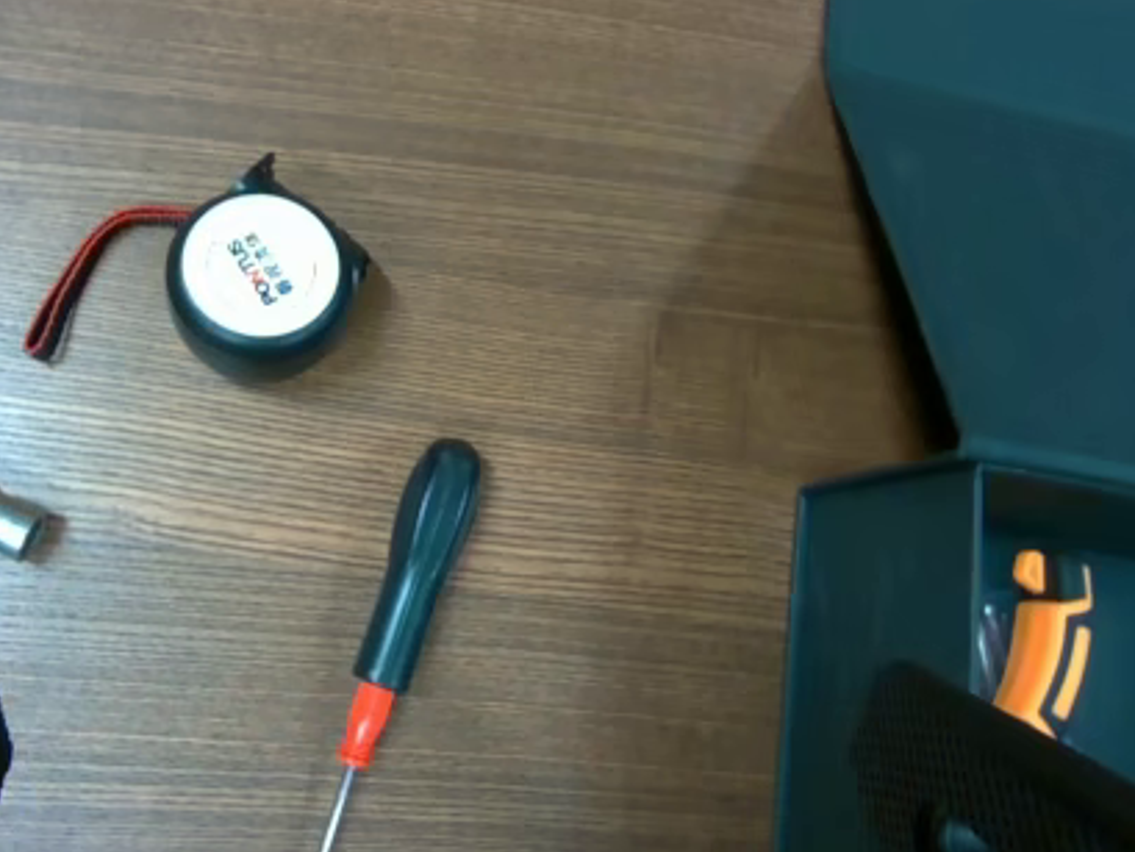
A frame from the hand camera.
If this picture were rotated 90 degrees clockwise, which of the round black tape measure at (265, 270) or the screwdriver at (439, 503) would be further left?
=> the screwdriver
Mirror the photo across its vertical centre line. From the screwdriver at (439, 503), which way is the round black tape measure at (265, 270) now, left or right?
=> right
If a wiper moved leftward across the whole photo, which would it pass later, the screwdriver at (439, 503) or the round black tape measure at (265, 270)?
=> the round black tape measure
